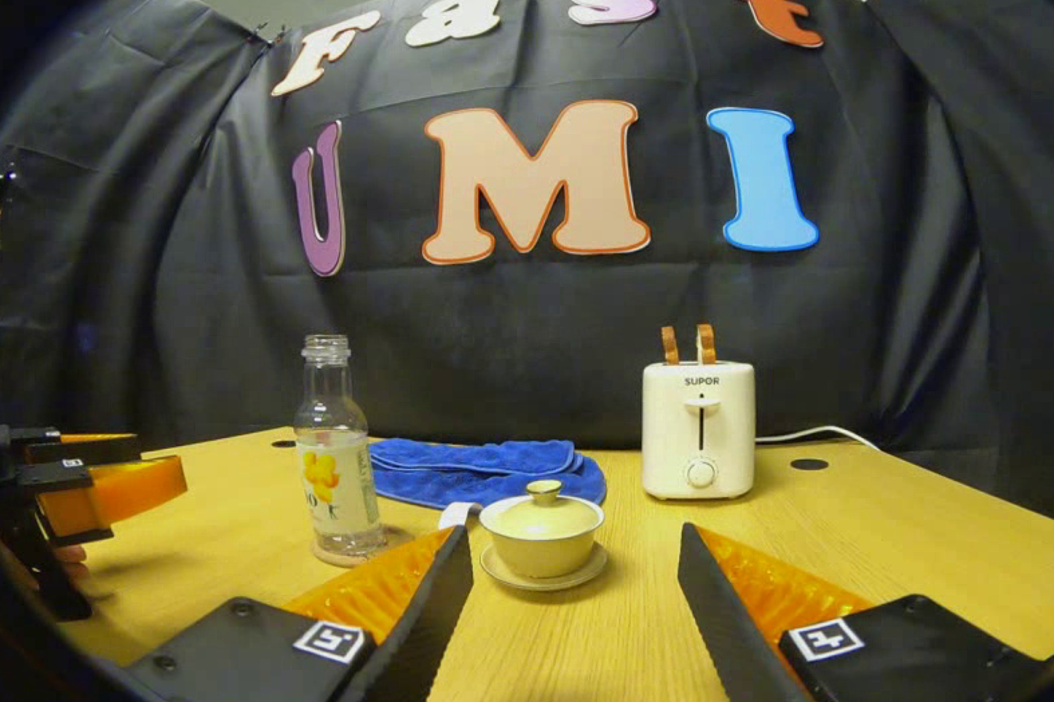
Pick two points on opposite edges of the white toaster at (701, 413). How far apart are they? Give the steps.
Actual size ≈ 12.9 cm
Edges: (642, 413), (756, 413)
Apparent size = 756 − 642 = 114 px
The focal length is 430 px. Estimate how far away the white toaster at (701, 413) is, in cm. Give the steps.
Depth = focal length × actual size ÷ apparent size = 430 × 12.9 ÷ 114 = 48.7 cm
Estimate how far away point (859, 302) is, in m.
0.613
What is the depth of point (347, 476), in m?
0.283
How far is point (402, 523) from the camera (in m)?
0.385
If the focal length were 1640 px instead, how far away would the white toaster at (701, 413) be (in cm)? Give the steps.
Depth = focal length × actual size ÷ apparent size = 1640 × 12.9 ÷ 114 = 185.6 cm
